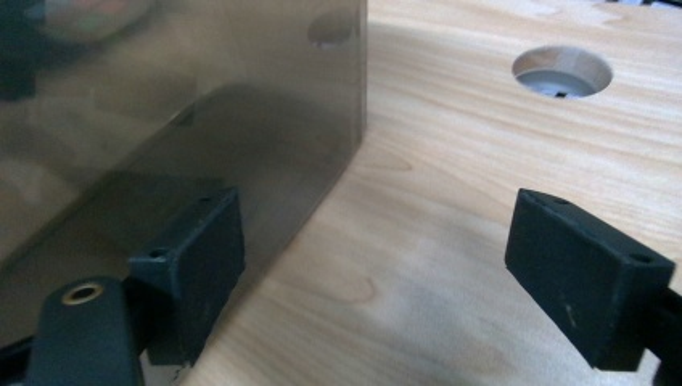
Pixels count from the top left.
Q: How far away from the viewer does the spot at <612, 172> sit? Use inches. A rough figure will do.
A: 6 in
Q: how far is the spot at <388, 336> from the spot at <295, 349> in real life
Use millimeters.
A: 34 mm
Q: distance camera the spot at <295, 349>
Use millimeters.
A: 127 mm
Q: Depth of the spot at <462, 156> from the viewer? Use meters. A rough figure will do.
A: 0.17 m
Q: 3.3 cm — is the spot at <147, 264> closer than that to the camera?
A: nope
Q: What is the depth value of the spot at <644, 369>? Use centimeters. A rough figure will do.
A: 9 cm
